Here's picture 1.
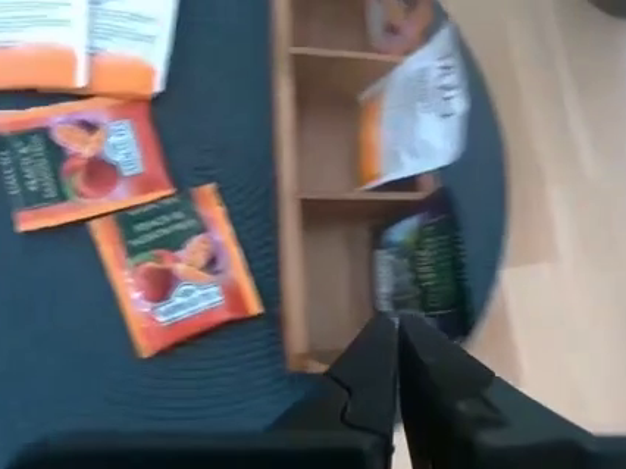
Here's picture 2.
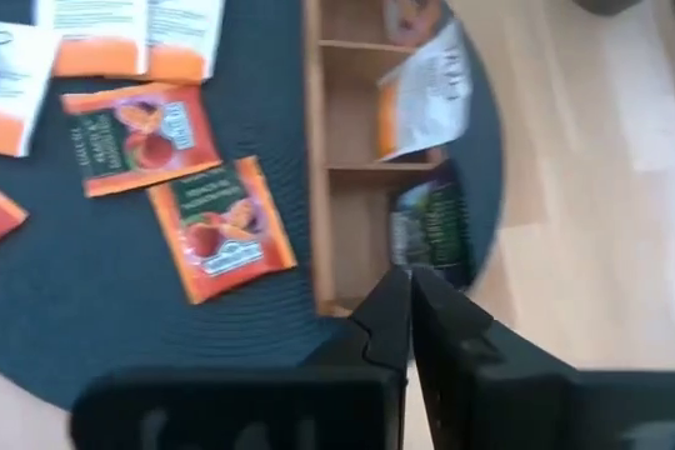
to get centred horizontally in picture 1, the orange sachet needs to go right.
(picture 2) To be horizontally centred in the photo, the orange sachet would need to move right.
